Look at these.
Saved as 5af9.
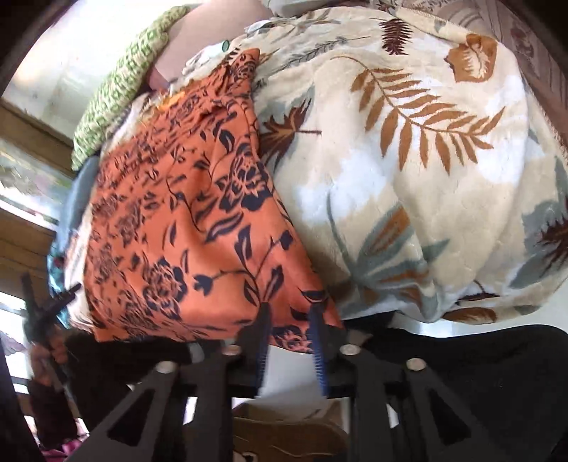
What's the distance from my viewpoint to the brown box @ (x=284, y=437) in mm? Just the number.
278
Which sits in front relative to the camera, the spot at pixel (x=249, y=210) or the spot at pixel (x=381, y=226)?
spot at pixel (x=381, y=226)
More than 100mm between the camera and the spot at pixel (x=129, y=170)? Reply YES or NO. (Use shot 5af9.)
YES
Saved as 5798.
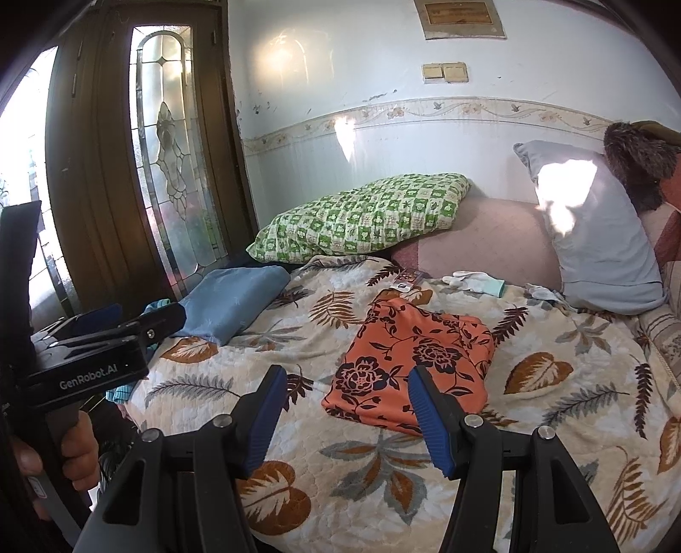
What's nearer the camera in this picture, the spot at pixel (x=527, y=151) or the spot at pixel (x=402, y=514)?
spot at pixel (x=402, y=514)
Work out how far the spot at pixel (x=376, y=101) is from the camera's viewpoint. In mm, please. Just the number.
844
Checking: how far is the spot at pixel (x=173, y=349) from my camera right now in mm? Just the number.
549
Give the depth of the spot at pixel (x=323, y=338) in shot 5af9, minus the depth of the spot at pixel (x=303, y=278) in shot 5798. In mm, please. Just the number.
-699
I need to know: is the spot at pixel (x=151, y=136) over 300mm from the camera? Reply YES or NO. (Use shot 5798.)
YES
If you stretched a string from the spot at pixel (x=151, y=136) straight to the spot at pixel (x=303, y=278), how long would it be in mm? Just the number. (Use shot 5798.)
975
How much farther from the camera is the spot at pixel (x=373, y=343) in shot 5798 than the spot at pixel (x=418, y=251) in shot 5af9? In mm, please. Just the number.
304
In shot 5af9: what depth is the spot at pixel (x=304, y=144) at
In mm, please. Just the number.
183
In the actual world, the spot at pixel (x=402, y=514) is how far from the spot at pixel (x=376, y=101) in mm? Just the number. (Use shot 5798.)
1243
